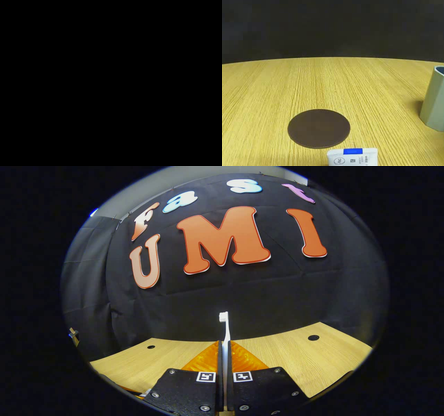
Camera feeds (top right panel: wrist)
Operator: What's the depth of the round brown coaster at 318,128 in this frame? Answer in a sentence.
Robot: The z-distance from the camera to the round brown coaster at 318,128 is 26.4 centimeters.
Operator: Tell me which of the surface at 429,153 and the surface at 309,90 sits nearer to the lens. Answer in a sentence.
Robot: In the comparison between the surface at 429,153 and the surface at 309,90, the closer to the camera is the surface at 429,153.
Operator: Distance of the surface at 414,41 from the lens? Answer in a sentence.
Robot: The camera's distance to the surface at 414,41 comes out to 63.1 centimeters.
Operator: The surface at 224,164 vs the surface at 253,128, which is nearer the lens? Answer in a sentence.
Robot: Of the surface at 224,164 and the surface at 253,128, the camera is closer to the surface at 224,164.
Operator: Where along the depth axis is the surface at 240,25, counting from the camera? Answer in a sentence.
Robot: From the viewpoint of this photo, the surface at 240,25 is 53.6 centimeters away.
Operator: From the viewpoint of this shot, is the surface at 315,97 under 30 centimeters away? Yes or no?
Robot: No.
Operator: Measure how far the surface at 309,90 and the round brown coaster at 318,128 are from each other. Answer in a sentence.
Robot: Taking depth into account, the surface at 309,90 and the round brown coaster at 318,128 are 13.6 centimeters apart.
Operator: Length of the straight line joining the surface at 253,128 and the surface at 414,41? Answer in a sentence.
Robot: The direct distance between the surface at 253,128 and the surface at 414,41 works out to 62.6 centimeters.
